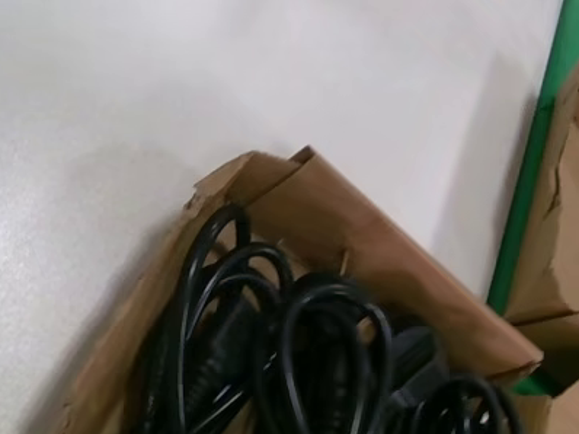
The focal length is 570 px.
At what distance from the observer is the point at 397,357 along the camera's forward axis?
0.823 feet

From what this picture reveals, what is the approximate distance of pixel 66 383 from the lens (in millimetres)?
217

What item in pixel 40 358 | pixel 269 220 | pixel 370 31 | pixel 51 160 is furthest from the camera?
pixel 370 31

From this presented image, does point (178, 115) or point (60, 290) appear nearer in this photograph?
point (60, 290)

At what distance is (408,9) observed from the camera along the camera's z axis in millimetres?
419

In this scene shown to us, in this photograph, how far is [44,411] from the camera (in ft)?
0.690

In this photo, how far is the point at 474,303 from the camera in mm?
275

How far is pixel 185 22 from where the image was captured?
0.303 meters

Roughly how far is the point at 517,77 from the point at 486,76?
0.045m

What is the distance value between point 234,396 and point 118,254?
7.9cm

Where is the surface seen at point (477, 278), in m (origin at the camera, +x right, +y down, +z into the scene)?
(0.125, 0.041, 0.372)

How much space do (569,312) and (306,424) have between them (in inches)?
7.82

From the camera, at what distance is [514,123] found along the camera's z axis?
0.455m

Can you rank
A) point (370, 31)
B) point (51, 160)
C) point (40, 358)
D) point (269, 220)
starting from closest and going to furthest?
1. point (40, 358)
2. point (51, 160)
3. point (269, 220)
4. point (370, 31)

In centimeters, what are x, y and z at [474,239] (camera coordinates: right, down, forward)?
(12.6, 1.5, 38.2)

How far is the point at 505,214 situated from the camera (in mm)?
409

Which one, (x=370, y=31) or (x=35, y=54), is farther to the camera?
(x=370, y=31)

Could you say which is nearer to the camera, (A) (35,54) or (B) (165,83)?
(A) (35,54)

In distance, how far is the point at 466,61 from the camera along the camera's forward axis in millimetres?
441

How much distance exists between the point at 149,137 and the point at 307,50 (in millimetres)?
126

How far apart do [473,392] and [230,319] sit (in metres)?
0.124

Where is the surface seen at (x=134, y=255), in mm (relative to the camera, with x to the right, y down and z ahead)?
(-67, 17, 249)

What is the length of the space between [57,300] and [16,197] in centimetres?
4.4
